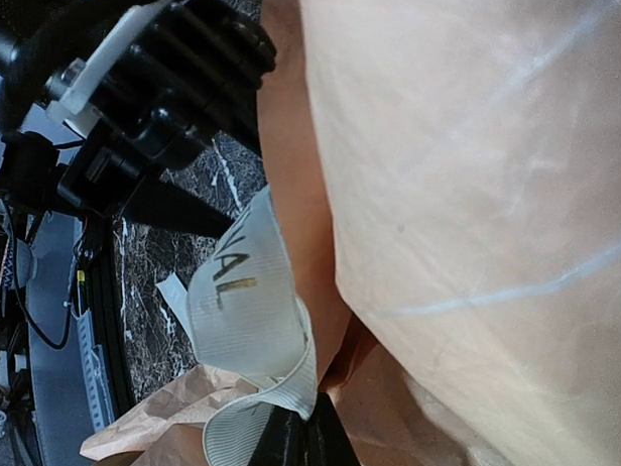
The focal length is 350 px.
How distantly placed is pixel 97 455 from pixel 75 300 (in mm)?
353

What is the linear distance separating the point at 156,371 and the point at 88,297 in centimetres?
19.1

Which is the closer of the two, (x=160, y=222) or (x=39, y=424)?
(x=160, y=222)

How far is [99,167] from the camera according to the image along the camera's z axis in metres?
0.118

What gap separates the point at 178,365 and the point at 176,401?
0.117 meters

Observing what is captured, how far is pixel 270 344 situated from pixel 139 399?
0.866 feet

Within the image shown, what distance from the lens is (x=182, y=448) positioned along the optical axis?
0.102 meters

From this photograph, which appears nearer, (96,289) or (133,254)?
(133,254)

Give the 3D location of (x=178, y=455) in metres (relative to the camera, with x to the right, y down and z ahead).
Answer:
(-0.046, 0.079, 0.099)

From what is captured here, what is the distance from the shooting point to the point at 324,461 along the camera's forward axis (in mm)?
61

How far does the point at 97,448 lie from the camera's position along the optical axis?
4.68 inches

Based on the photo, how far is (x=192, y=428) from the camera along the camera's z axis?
110 millimetres

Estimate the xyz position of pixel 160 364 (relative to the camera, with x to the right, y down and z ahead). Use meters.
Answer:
(-0.121, 0.107, 0.249)

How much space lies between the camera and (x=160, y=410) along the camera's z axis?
0.125 m

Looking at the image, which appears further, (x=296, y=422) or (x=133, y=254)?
(x=133, y=254)

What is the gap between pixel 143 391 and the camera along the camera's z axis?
0.849 ft

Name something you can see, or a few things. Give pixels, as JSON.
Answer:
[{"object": "ribbon", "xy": [241, 312]}]

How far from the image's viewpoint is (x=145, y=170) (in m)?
0.122
